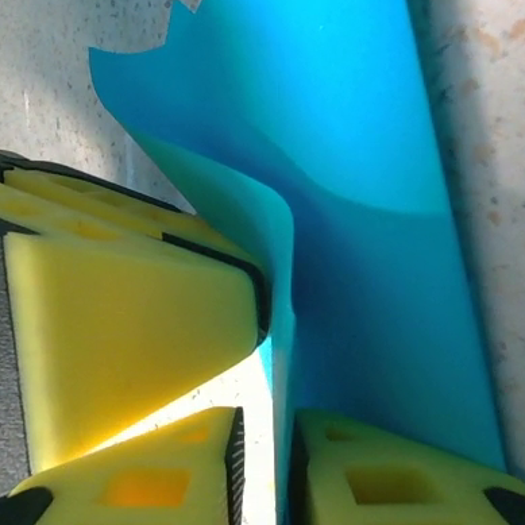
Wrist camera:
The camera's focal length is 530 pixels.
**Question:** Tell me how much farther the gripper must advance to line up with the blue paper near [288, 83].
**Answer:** around 2.0 centimeters

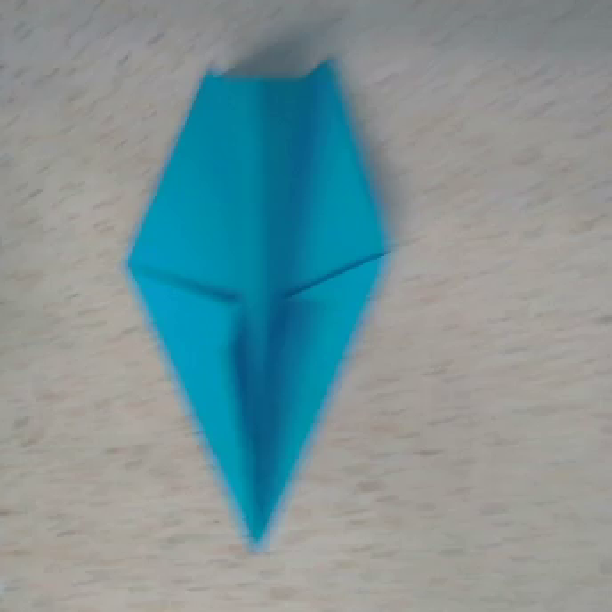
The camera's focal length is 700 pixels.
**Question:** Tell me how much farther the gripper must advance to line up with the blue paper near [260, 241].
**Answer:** around 18.4 centimeters

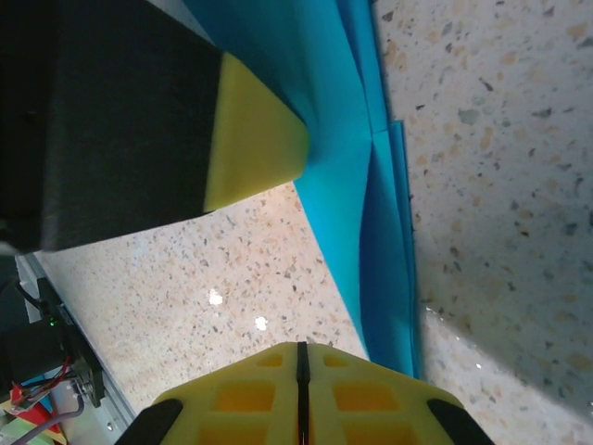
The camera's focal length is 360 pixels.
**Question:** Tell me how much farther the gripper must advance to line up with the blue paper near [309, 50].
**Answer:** around 4.7 centimeters

